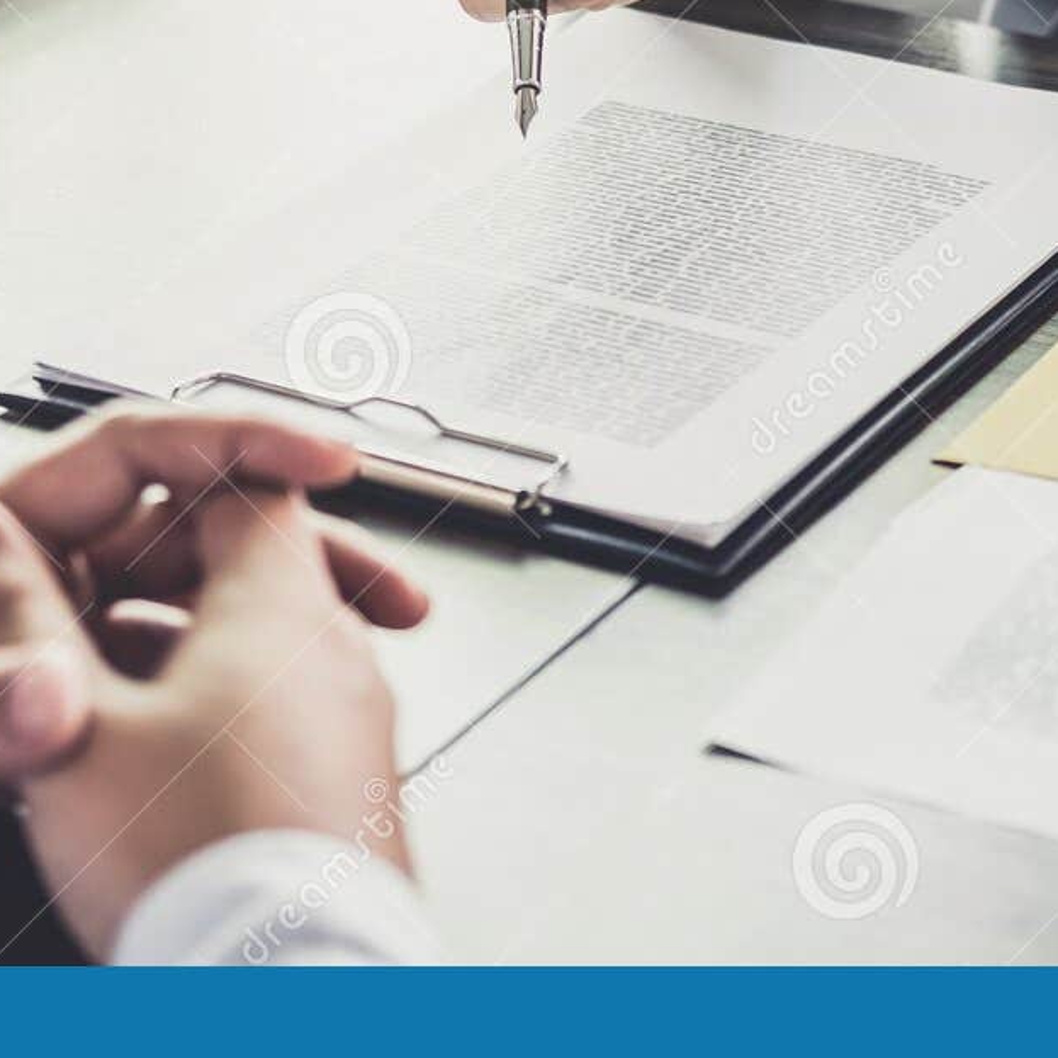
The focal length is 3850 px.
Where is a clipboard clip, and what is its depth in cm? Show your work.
Pixel: (381, 440)
Edge pixels: (39, 364), (549, 489)
Size in the image = sqrt((549 - 39)^2 + (489 - 364)^2) = 525 px
True size: about 13.5 cm
Distance from the camera = focal length * true size / size in the image = 3850 * 13.5 / 525 = 99.0 cm
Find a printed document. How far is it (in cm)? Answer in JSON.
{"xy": [656, 258], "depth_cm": 108.6}
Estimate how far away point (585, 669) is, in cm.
92.2
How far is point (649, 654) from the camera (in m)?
0.93
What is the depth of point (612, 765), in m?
0.89
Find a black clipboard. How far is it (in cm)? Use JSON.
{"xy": [617, 539], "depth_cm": 96.5}
